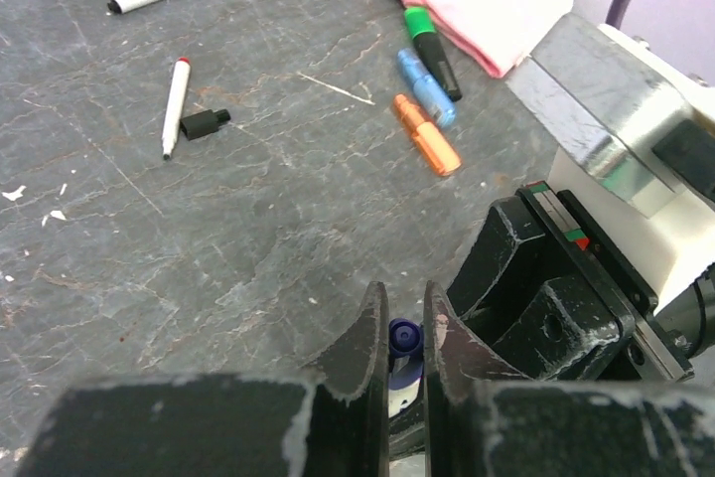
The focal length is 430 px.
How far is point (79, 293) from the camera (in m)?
0.24
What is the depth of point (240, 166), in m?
0.31
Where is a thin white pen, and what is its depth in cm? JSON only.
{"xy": [182, 65], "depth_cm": 31.2}
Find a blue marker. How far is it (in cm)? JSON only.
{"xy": [428, 91], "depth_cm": 38.4}
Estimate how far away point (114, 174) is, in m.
0.27
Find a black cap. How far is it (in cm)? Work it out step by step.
Pixel: (200, 124)
Endpoints: (182, 131), (228, 114)
Size in pixels = sqrt((228 - 182)^2 + (131 - 114)^2) = 49 px
Real size ≈ 3.4 cm
Depth = focal length * real size / size in pixels = 430 * 3.4 / 49 = 29.8 cm
